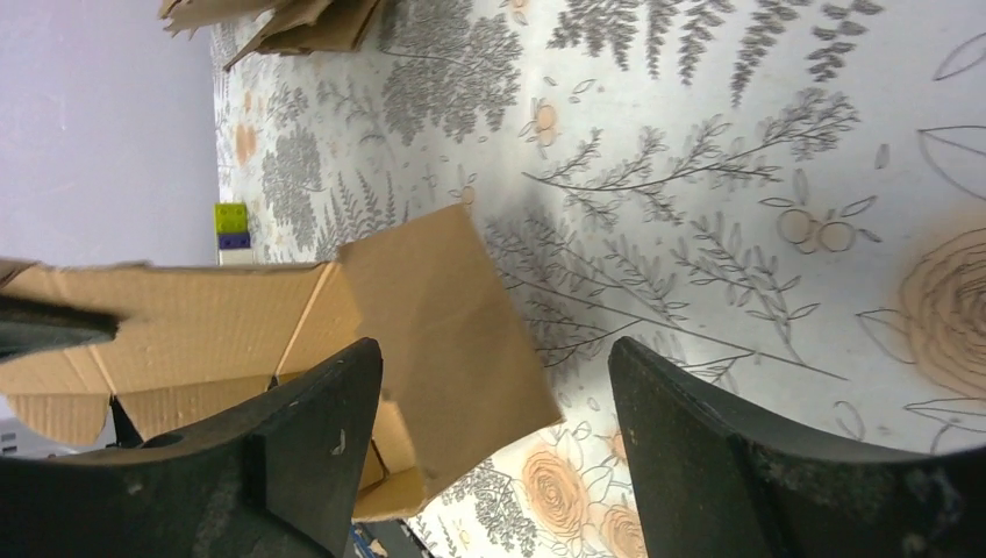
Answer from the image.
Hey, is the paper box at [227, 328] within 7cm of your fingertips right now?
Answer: no
